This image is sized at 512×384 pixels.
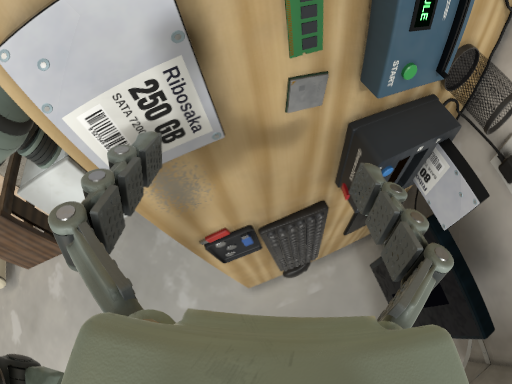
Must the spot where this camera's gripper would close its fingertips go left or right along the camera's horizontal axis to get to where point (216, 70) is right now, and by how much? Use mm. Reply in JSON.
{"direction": "left", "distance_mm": 32}

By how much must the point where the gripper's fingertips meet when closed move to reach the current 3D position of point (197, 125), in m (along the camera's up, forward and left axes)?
(0.031, 0.033, 0.046)

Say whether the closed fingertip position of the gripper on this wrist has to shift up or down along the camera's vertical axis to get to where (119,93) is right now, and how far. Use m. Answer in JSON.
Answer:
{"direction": "up", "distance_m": 0.042}

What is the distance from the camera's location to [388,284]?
69.6 cm

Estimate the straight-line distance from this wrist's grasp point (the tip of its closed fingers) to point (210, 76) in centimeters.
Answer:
8.4

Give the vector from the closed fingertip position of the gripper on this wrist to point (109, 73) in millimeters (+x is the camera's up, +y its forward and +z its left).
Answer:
(50, -29, 86)

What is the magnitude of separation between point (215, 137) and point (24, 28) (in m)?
0.15

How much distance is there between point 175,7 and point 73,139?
0.11 meters

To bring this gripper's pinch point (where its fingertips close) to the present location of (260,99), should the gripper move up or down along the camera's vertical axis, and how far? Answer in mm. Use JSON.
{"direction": "up", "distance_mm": 63}

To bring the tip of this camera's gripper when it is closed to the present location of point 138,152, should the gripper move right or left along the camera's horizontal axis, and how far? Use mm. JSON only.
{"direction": "left", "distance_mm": 61}

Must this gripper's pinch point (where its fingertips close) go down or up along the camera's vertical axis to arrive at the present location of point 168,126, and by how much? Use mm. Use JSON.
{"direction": "up", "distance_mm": 29}

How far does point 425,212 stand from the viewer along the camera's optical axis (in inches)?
24.93

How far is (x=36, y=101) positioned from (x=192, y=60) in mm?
99

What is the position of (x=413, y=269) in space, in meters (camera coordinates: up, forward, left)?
(-0.033, 0.095, -0.068)

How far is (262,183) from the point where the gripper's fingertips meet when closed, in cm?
19.0

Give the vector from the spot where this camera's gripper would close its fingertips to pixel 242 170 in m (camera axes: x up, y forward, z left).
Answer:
(0.008, 0.149, 0.019)

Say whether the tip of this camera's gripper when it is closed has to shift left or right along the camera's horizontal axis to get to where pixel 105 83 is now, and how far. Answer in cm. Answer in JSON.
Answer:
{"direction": "left", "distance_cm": 9.0}

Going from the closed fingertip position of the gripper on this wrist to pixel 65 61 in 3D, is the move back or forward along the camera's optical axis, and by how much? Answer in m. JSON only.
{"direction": "back", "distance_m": 0.048}

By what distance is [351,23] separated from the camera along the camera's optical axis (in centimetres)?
17.3

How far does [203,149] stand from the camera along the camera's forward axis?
0.800ft
